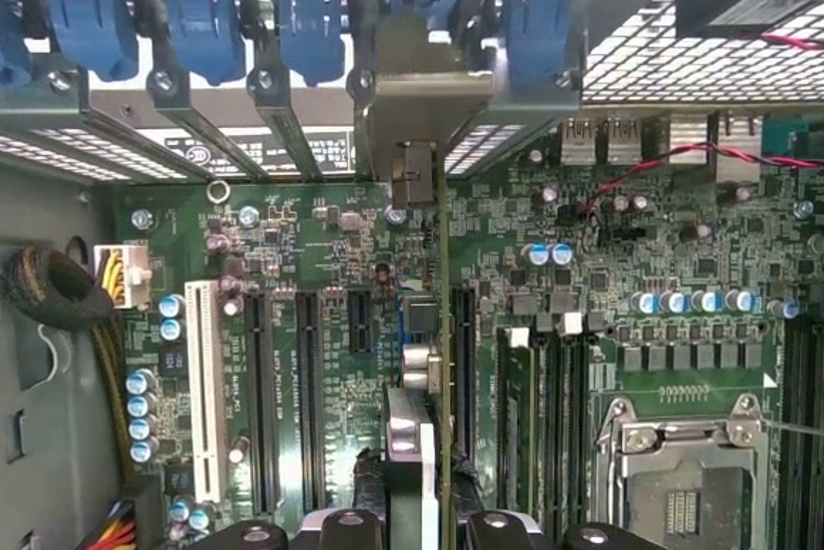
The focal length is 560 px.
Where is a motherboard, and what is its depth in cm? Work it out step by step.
Position in the image: (618, 357)
Opposite edges: (125, 325), (785, 377)
Span in pixels = √((785 - 125)² + (377 - 325)²) = 662 px
True span ≈ 27.7 cm
Depth = focal length × true span / span in pixels = 560 × 27.7 / 662 = 23.4 cm
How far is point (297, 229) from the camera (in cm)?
22.3
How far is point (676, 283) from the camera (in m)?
0.23
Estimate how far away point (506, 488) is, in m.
0.23
